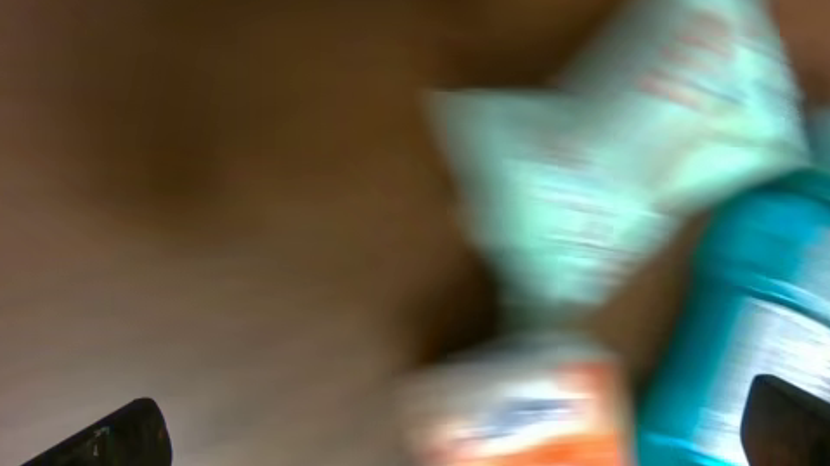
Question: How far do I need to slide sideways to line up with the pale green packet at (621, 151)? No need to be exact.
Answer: right by 0.05m

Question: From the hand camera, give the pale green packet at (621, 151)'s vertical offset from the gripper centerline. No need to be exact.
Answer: up by 0.02m

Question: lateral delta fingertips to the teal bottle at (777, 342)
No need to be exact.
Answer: right by 0.12m

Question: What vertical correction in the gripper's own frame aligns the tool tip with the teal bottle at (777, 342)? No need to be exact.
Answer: down by 0.04m

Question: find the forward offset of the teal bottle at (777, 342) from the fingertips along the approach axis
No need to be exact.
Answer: 0.09m

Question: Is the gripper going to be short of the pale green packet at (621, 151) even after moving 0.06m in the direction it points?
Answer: yes

